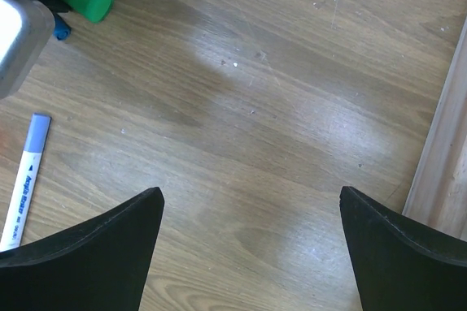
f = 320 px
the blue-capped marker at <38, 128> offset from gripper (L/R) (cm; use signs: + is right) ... -16.9
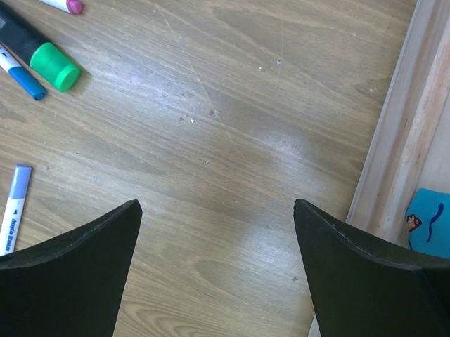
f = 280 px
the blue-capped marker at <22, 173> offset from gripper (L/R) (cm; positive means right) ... -17.7
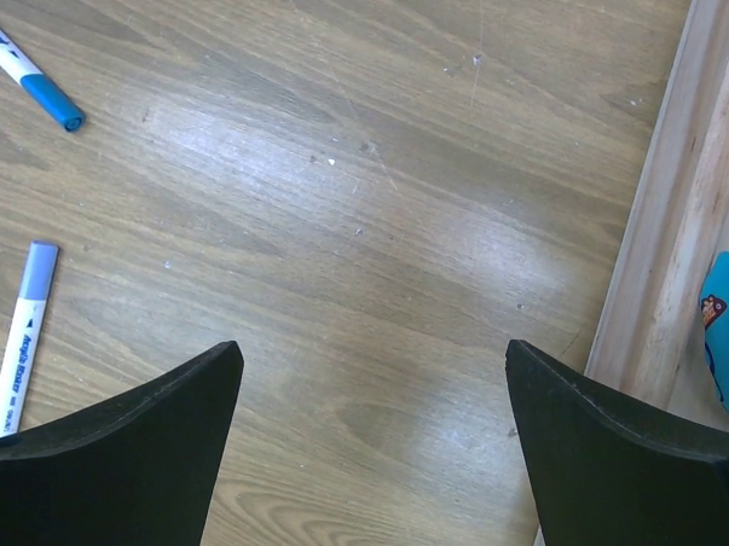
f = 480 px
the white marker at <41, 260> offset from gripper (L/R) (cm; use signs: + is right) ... -17.7
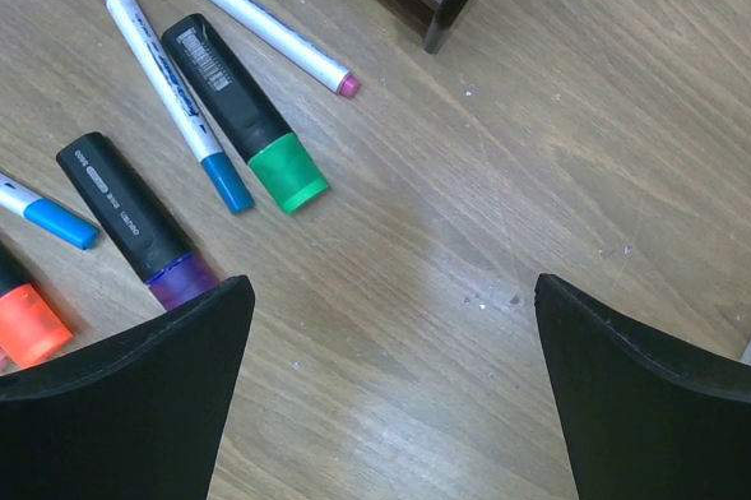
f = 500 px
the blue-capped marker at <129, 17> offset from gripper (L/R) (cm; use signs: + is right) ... -12.7
